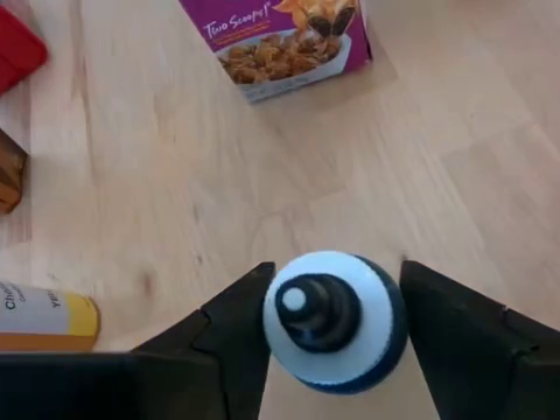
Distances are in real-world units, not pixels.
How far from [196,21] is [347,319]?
145 mm

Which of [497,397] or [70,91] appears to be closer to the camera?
[497,397]

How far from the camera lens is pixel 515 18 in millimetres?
189

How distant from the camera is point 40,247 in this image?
9.12 inches

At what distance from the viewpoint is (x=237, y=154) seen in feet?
0.695

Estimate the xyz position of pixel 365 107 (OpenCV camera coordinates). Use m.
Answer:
(0.045, -0.054, 0.197)

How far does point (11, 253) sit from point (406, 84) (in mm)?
251

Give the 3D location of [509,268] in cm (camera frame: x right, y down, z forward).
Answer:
(9.5, 2.4, 15.1)

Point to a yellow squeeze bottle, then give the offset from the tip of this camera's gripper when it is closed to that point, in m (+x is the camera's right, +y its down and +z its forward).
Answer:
(12, 315), offset (-0.122, 0.022, 0.045)

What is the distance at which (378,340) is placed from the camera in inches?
3.19

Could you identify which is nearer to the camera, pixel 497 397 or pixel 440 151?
pixel 497 397

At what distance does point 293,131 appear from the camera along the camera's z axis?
0.206 metres

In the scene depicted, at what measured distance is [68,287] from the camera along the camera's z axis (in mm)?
215

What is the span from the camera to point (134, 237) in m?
0.214

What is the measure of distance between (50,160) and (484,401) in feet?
0.900

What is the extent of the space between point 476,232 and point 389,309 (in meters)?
0.100

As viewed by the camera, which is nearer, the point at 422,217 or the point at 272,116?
the point at 422,217

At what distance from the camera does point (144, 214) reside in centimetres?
21.7
